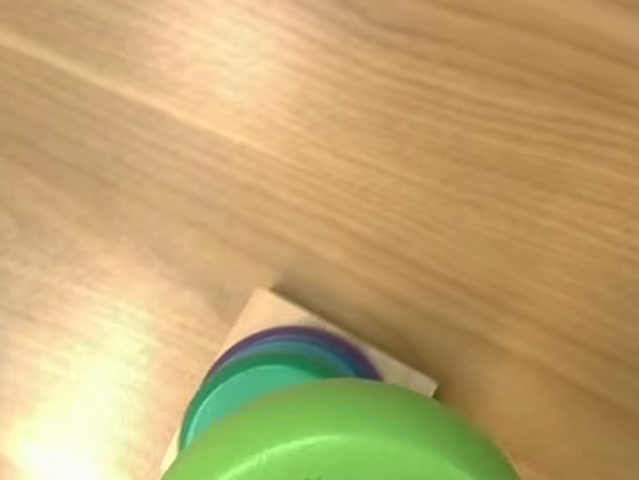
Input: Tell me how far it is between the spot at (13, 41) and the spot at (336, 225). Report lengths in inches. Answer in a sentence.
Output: The spot at (13, 41) and the spot at (336, 225) sit about 6.6 inches from each other.
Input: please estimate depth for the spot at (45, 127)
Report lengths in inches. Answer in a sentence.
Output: Relative to the camera, the spot at (45, 127) sits at a depth of 12.5 inches.
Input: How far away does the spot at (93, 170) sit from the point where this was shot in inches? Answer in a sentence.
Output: The distance from the camera to the spot at (93, 170) is 12.3 inches.
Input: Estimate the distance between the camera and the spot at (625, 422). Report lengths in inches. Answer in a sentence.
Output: The range from the camera to the spot at (625, 422) is 11.1 inches.
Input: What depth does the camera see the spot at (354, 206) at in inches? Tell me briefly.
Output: The camera depth at the spot at (354, 206) is 12.0 inches.
